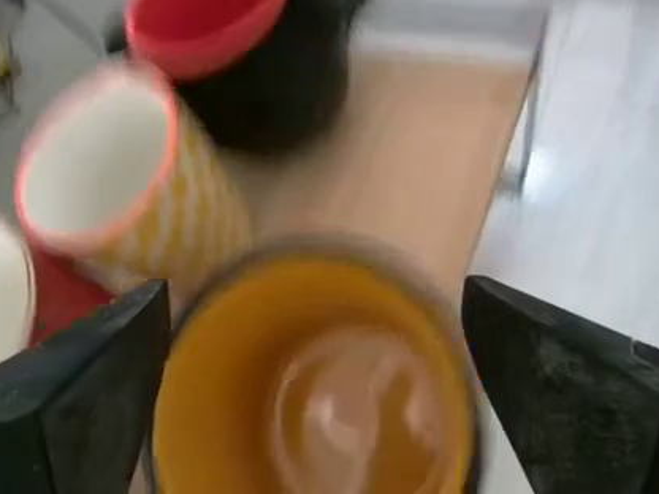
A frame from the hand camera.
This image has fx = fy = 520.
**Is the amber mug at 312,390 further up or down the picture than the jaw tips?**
down

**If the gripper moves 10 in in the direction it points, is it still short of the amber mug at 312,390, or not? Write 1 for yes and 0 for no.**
0

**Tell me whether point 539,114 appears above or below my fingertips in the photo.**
above

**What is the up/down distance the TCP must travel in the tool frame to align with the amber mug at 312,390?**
4.2 in down

